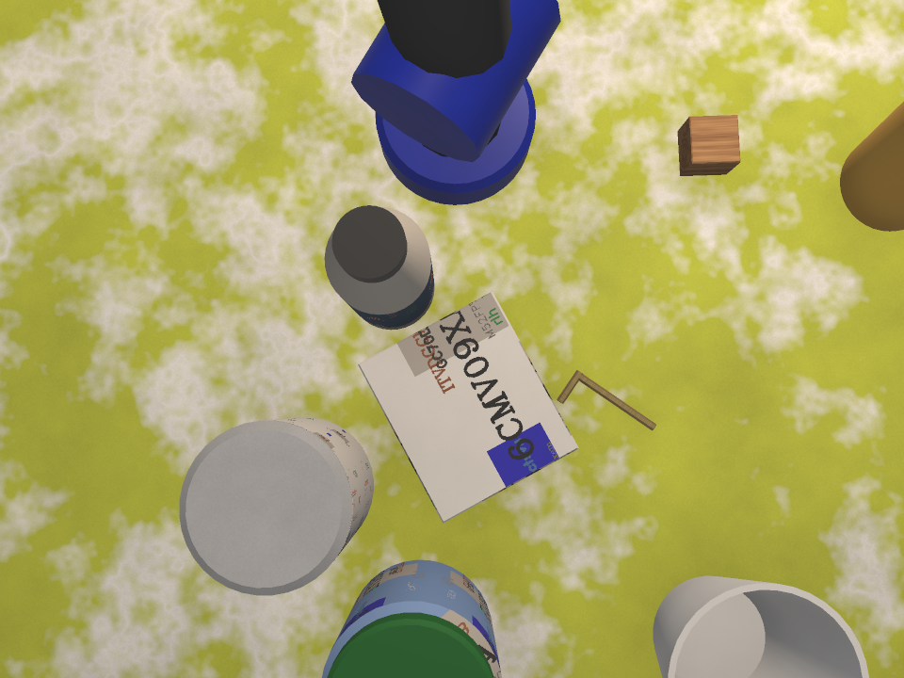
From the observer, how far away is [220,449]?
0.371 metres

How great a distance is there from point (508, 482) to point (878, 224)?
0.248 meters

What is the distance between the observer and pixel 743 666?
0.467m

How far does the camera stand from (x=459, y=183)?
45.6cm

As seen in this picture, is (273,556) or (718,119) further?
(718,119)

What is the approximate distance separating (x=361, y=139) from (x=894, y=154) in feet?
0.899

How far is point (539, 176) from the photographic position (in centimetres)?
49.2

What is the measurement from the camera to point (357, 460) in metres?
0.429

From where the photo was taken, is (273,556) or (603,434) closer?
(273,556)

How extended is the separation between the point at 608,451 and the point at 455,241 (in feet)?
0.472

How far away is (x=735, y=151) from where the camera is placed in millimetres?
467

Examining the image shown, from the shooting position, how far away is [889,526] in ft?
1.564

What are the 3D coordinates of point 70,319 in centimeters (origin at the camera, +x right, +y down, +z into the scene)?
(-21.2, -1.1, 48.6)

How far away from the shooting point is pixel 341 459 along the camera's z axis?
1.254 ft

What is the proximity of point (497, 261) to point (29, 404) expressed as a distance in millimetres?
271

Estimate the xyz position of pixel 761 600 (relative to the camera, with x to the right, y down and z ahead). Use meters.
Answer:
(0.160, 0.136, 0.454)
